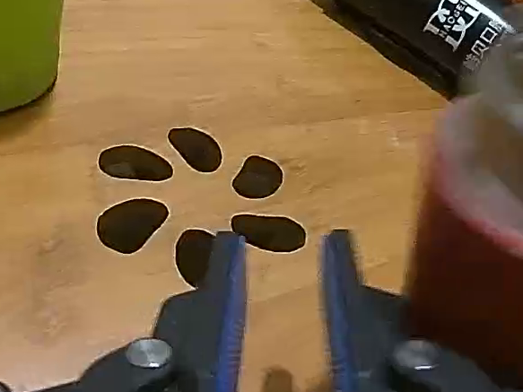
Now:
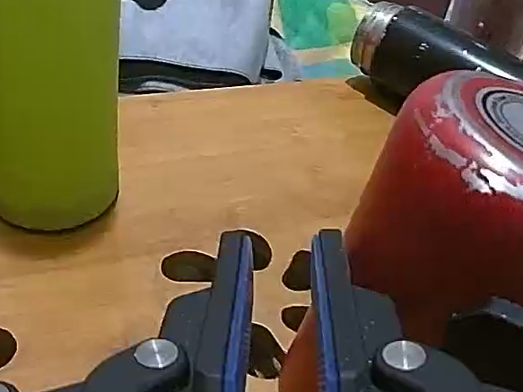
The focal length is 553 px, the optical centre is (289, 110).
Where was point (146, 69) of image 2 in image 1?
out of view
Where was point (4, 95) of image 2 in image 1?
out of view
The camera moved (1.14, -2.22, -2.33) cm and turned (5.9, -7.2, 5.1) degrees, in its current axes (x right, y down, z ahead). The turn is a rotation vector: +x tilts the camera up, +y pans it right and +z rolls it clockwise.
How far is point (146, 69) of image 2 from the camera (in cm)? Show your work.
Same point in image 1: out of view, so can't triangulate
Depth by eye ≈ 42.2 cm
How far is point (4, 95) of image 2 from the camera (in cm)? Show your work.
Same point in image 1: out of view, so can't triangulate
Depth by eye ≈ 18.7 cm
